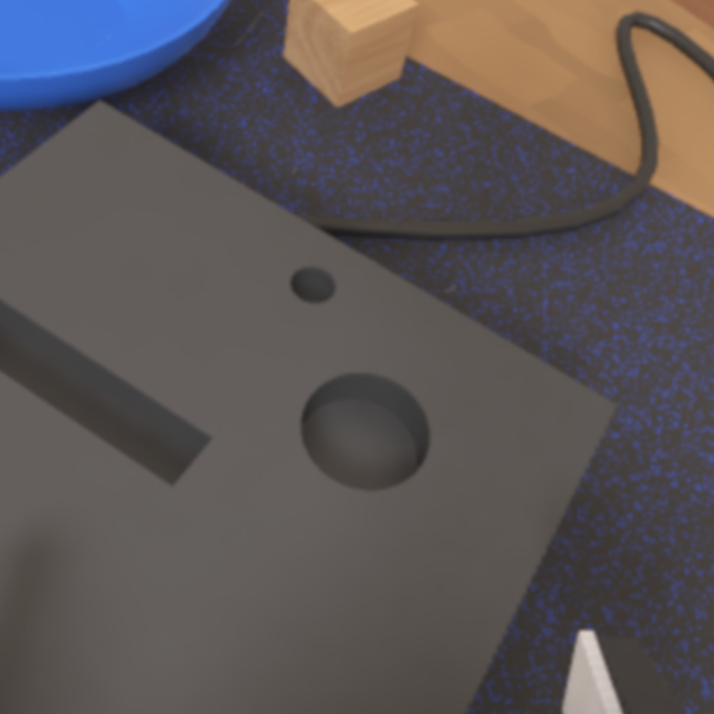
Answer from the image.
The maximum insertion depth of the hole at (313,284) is 0.8 cm.
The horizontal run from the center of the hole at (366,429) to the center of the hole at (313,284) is 4.1 cm.
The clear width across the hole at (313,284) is 1.1 cm.
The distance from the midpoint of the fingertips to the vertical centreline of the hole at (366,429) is 6.1 cm.
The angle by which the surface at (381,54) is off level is 90°.
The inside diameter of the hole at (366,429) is 3.0 cm.
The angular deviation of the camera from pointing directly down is 33°.
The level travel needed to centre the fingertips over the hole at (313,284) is 9.7 cm.
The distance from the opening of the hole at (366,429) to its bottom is 1.3 cm.
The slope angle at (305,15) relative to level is 90°.
